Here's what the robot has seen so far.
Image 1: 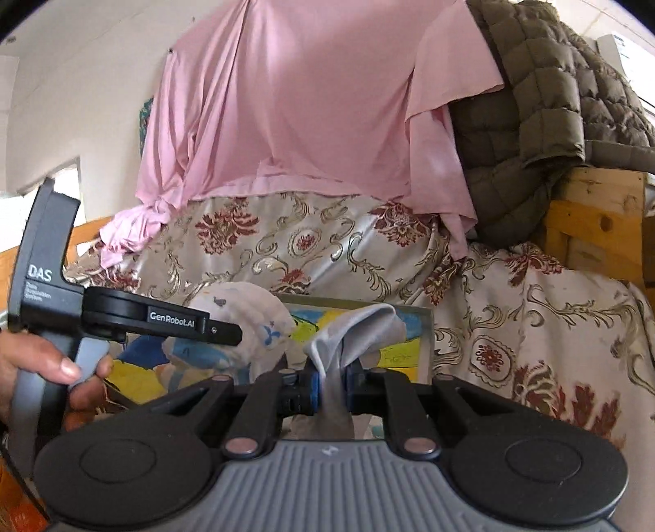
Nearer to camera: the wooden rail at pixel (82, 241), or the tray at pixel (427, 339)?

The nearer one is the tray.

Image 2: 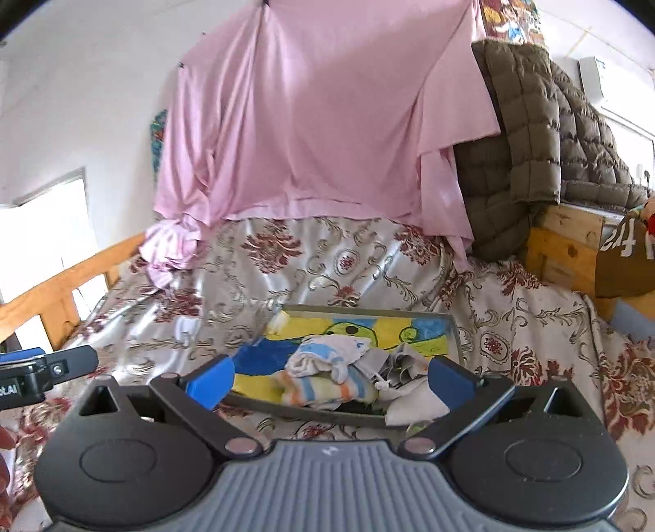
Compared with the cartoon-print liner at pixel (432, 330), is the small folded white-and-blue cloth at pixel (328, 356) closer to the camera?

yes

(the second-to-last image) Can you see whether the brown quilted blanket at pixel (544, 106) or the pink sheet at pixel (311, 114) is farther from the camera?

The pink sheet is further.

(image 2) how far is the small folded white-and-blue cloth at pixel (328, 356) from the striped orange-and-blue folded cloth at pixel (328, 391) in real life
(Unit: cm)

It comes to 5.1 cm.

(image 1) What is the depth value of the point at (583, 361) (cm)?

20.8 cm, roughly.

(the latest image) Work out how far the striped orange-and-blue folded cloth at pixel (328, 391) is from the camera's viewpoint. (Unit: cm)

The camera is 39.0 cm from the striped orange-and-blue folded cloth at pixel (328, 391).

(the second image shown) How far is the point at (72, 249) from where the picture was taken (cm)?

I'd say 126.0 cm.

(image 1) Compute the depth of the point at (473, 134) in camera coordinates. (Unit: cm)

It's about 56.4 cm away.

